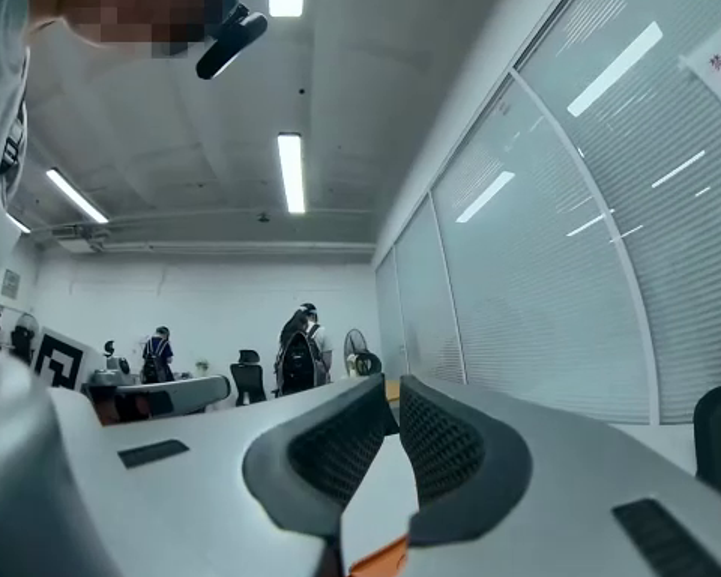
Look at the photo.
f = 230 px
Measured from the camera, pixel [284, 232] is 4.71 m away.
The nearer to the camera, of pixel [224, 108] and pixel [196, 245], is pixel [224, 108].
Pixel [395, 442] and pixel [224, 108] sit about 4.04 m from each other.
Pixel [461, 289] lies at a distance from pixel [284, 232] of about 4.13 m.
